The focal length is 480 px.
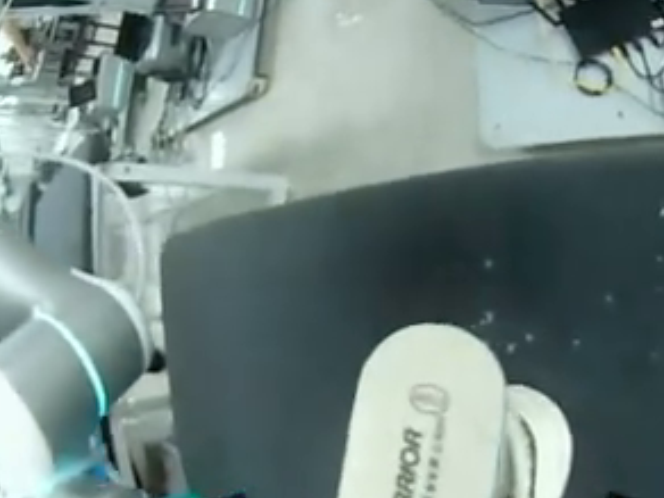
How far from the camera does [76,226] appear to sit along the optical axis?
4.132 ft

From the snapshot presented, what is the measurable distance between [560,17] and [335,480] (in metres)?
0.964

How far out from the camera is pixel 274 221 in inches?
19.79

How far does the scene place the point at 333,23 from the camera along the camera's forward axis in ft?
5.219

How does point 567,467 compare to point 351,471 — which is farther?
point 567,467

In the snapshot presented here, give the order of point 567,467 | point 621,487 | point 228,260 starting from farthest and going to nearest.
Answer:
point 228,260 > point 567,467 > point 621,487

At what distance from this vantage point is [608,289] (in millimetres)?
254

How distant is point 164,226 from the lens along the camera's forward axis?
2315 mm

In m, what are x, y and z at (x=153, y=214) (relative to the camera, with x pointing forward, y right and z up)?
(2.307, -0.899, 0.197)

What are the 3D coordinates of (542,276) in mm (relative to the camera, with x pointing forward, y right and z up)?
(288, 134, -15)

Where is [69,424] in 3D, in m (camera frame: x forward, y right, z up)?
(0.301, -0.200, -0.115)

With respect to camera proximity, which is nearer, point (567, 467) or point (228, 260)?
point (567, 467)

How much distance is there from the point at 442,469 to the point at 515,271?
170 mm

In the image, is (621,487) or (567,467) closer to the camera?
(621,487)

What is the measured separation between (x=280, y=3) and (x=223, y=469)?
181.8 cm

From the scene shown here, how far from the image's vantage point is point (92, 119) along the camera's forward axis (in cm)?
307.2

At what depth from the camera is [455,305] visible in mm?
336

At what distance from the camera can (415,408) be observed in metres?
0.182

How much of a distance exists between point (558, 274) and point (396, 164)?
1.099m

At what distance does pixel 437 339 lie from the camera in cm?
18.3

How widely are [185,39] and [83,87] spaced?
127.3cm

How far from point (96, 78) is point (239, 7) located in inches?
65.42

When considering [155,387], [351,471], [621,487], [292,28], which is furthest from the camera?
[292,28]
